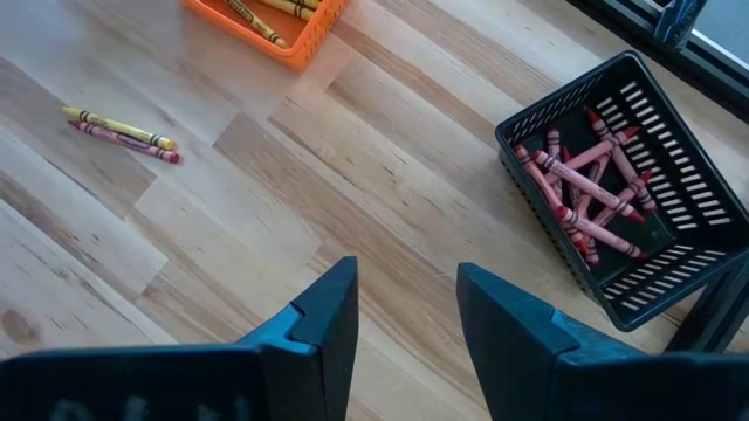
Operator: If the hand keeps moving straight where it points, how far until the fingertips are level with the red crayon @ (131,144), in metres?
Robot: 0.202 m forward.
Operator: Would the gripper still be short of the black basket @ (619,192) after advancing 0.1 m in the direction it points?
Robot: Yes.
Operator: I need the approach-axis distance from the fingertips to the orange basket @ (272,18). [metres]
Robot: 0.251 m from the fingertips.
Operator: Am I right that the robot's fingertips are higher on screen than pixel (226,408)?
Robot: Yes.
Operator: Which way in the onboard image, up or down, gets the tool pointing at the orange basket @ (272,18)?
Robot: Needs to go up.
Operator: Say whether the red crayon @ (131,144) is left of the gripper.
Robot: Yes.
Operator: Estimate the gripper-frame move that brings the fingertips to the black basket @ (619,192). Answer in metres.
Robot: Move the gripper 0.174 m to the right, 0.033 m down and 0.183 m forward.
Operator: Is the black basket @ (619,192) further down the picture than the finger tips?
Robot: No.
